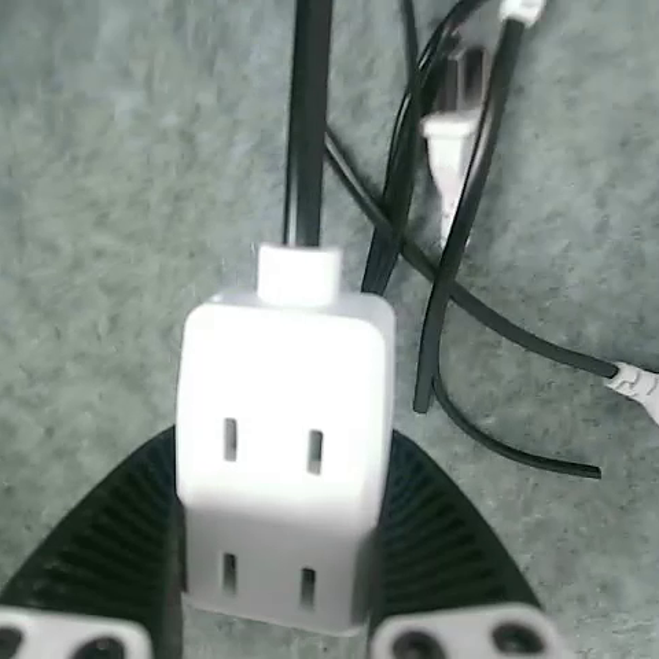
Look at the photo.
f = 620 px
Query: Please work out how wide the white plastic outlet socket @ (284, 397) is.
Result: 3.6 centimeters
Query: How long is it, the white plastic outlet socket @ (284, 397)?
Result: 6.6 centimeters
